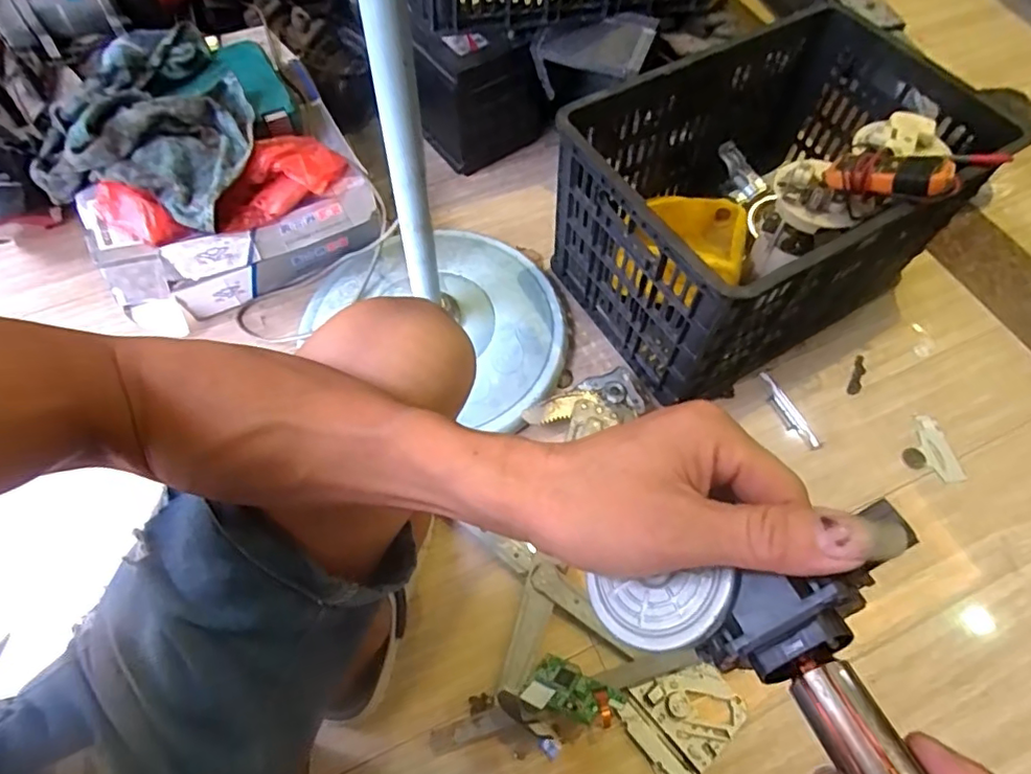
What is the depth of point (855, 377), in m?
0.867
